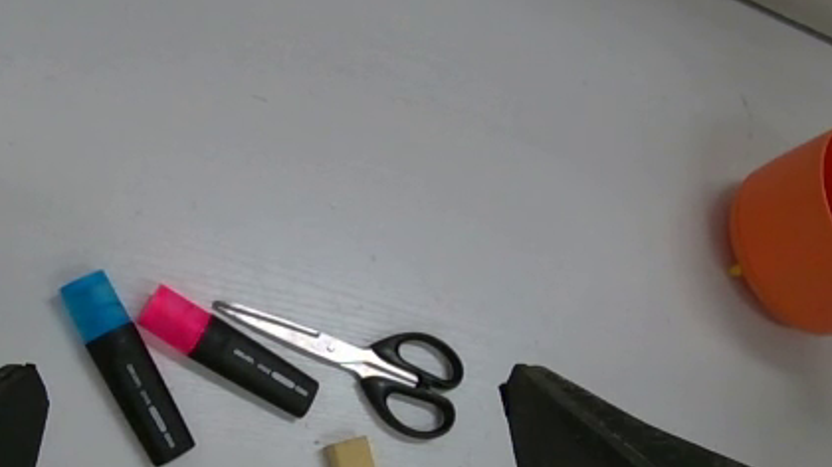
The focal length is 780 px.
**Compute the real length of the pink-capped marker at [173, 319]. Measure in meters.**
0.103

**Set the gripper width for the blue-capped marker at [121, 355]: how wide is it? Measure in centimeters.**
2.4

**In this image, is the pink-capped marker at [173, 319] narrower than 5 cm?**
yes

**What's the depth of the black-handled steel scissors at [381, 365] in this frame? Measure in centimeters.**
45.8

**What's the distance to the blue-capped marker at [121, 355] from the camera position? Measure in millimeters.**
390

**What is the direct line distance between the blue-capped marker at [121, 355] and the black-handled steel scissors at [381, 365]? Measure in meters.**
0.153

